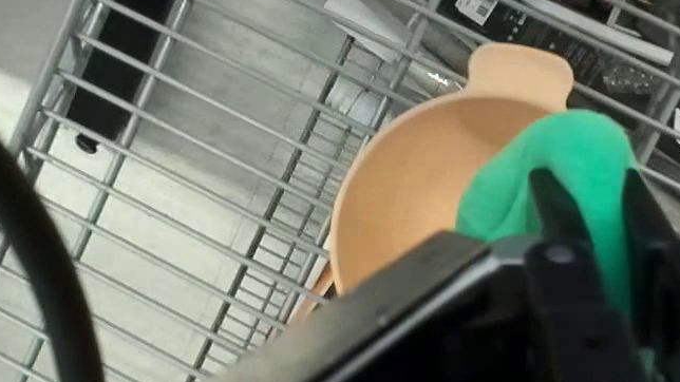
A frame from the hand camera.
1. What's the depth to the spot at <544, 199>, in cm? Say it as you would aloud.
fifteen centimetres
2. I want to know how far the spot at <503, 329> is from the camera. In cm, please. Say it as you would aloud.
twelve centimetres
3. Depth check: which is nearer the camera, the spot at <252, 88> or the spot at <41, 144>?
the spot at <41, 144>
4. Which has more distance from the camera: the spot at <161, 270> or the spot at <457, 264>?
the spot at <161, 270>
5. What is the depth value of the spot at <409, 304>, in cm? Say it as you would aloud.
eleven centimetres
6. How far is the spot at <503, 329> away from the spot at <252, 88>, in cm? Say it as you would aloud.
one hundred four centimetres
7. Find the real distance, not the image one, between the spot at <544, 199> and the spot at <161, 270>. In cm, please. Say it as you would aloud.
one hundred thirteen centimetres
